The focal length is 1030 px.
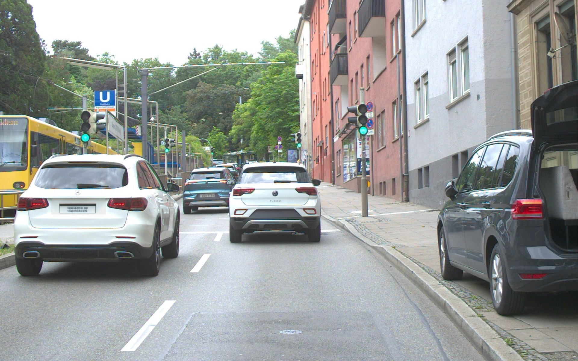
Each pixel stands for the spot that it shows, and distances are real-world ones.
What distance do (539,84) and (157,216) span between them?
8375 mm

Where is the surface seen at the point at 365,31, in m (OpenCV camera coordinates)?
(3.59, -6.61, 47.15)

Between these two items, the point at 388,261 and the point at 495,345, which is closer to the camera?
the point at 495,345

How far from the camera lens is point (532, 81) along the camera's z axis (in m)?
18.9

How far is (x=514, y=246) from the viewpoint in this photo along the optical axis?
8666 mm

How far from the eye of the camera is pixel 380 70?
4132cm

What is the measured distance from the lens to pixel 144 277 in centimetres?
1306

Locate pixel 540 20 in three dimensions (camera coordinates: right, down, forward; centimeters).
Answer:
(446, -273, 1817)

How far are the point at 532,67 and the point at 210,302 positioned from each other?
9.68m

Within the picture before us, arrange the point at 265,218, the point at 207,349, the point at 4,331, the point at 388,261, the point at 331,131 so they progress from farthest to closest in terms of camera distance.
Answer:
the point at 331,131 → the point at 265,218 → the point at 388,261 → the point at 4,331 → the point at 207,349

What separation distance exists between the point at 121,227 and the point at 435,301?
385 cm

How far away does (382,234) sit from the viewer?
21308mm

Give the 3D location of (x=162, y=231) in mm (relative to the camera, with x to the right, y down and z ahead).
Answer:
(-1653, 713, 13645)

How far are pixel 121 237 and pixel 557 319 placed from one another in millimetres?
5481

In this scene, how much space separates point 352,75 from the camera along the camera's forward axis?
165 ft

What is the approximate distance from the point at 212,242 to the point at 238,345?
11732mm

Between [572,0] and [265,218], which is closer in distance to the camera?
[572,0]

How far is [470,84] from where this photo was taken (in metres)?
24.5

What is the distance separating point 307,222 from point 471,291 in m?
7.64

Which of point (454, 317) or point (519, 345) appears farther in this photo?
point (454, 317)

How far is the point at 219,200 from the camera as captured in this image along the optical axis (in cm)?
3388

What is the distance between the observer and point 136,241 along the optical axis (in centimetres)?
1248

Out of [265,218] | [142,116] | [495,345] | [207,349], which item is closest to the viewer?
[495,345]
